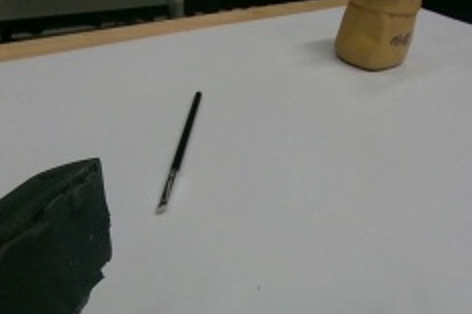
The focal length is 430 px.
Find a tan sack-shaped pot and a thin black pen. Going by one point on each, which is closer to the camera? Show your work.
Tan sack-shaped pot: pixel (379, 21), depth ≈ 42.6 cm
Thin black pen: pixel (197, 101), depth ≈ 34.7 cm
Compare the depths: 34.7 < 42.6
Closer to the camera: thin black pen
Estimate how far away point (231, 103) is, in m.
0.356
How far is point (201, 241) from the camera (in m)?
0.225
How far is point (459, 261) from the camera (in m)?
0.236
